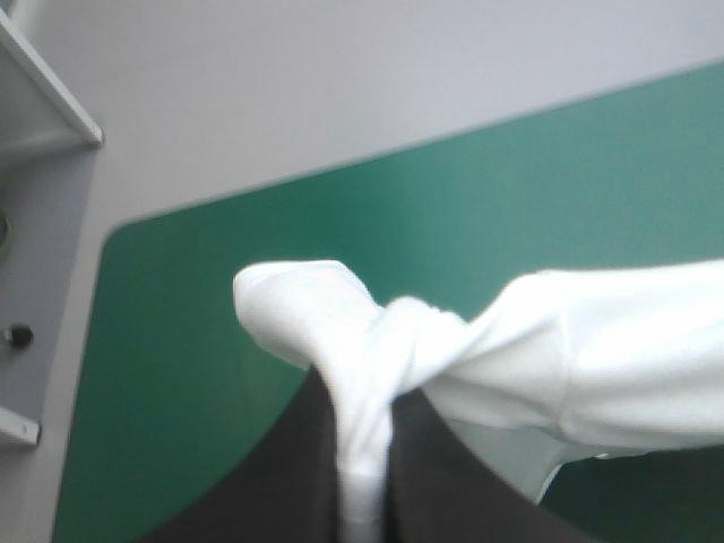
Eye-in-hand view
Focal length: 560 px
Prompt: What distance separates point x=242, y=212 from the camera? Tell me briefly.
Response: Measured from the camera, point x=242, y=212 is 645 mm away.

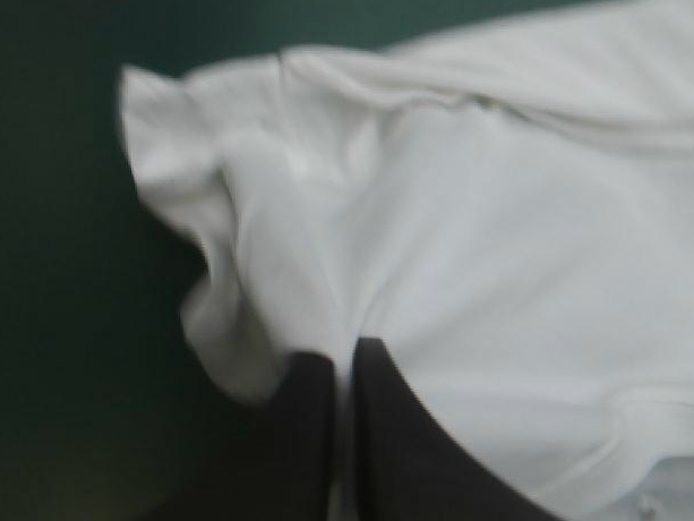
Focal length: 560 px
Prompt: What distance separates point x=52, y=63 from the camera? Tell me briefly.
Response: Measured from the camera, point x=52, y=63 is 304 mm away.

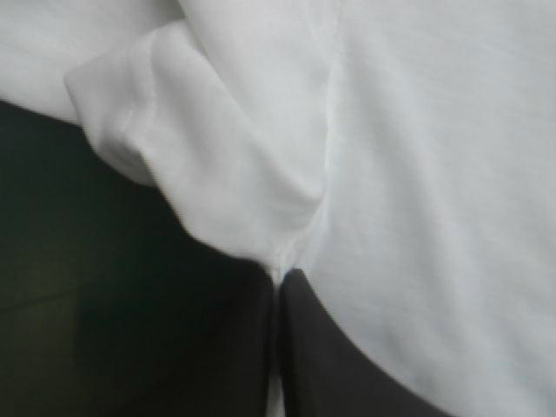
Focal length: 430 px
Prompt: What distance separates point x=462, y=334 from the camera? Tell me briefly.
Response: Measured from the camera, point x=462, y=334 is 127 mm away.

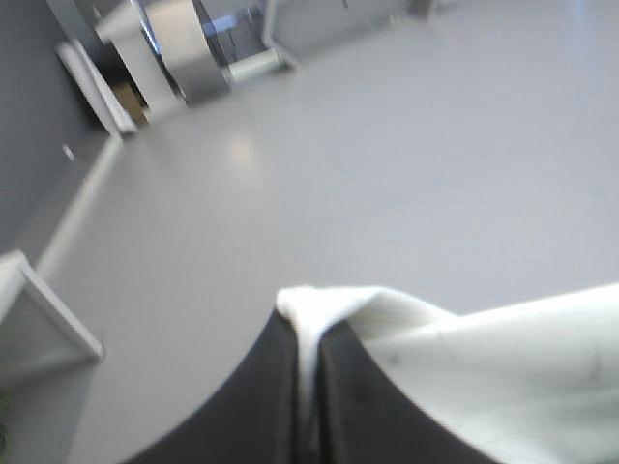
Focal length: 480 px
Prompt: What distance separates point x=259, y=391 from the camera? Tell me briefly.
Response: Measured from the camera, point x=259, y=391 is 78 mm away.

